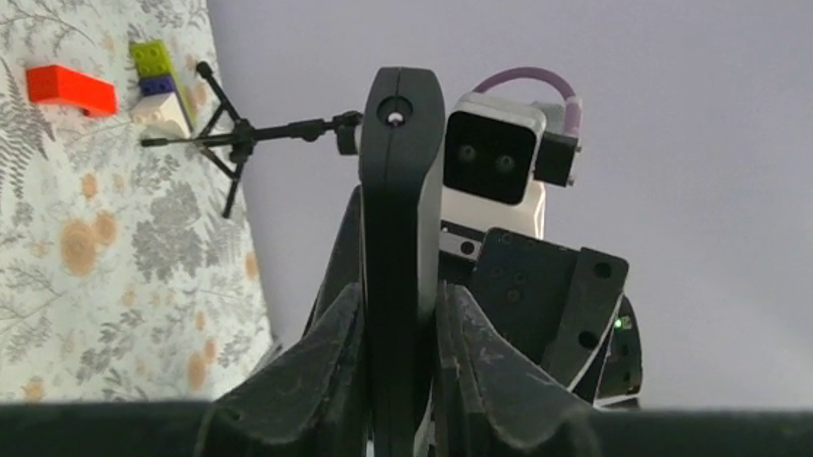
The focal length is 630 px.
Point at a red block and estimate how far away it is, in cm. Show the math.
Location: (58, 86)
Edges: (26, 79), (115, 100)
Span in the image = √((115 - 26)² + (100 - 79)²) = 91 px
True span ≈ 6.9 cm
Distance from the camera = focal length · true span / span in the image = 630 · 6.9 / 91 = 47.8 cm
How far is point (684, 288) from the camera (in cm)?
86.6
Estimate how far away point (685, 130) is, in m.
0.820
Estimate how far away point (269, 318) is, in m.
0.916
